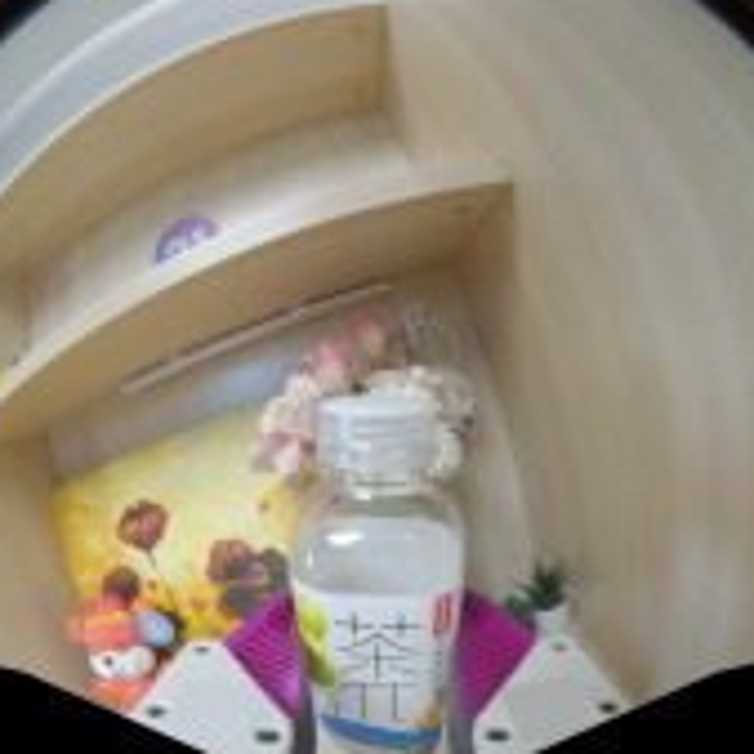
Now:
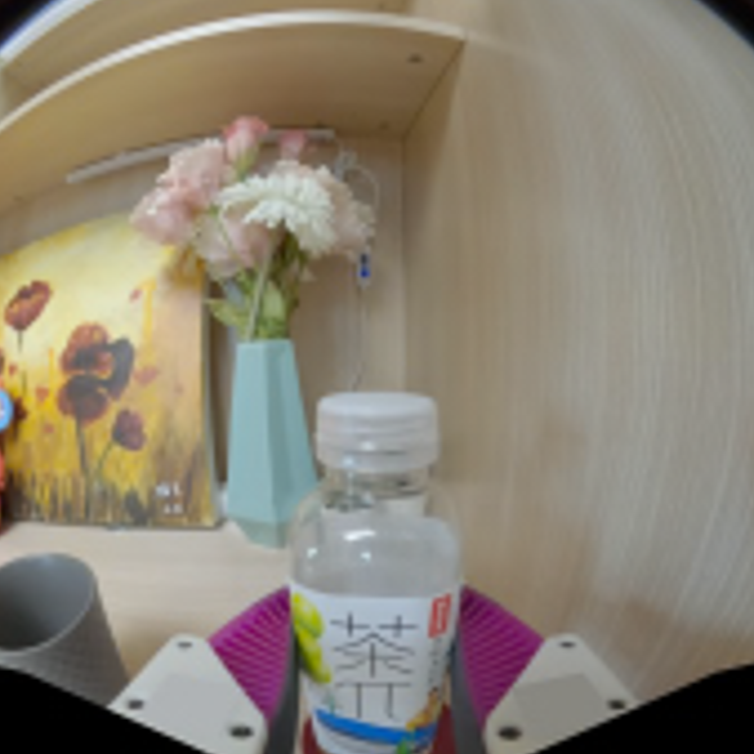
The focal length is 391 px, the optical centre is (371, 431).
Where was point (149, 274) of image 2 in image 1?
[271, 485]
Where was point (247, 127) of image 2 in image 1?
[334, 356]
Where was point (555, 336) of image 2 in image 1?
[667, 544]
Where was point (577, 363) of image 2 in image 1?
[683, 569]
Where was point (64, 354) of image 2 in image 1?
[209, 569]
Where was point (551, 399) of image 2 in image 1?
[665, 581]
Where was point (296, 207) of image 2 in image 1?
hidden
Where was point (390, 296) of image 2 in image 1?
[493, 433]
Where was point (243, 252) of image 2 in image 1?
hidden
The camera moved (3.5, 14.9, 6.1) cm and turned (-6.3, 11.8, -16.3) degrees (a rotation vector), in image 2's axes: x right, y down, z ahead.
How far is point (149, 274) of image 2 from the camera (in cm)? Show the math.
In image 1: (271, 485)
Lens distortion: too large to triangulate
Estimated depth ≈ 37.4 cm
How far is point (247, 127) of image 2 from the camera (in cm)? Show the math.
In image 1: (334, 356)
Lens distortion: too large to triangulate
Estimated depth ≈ 24.5 cm
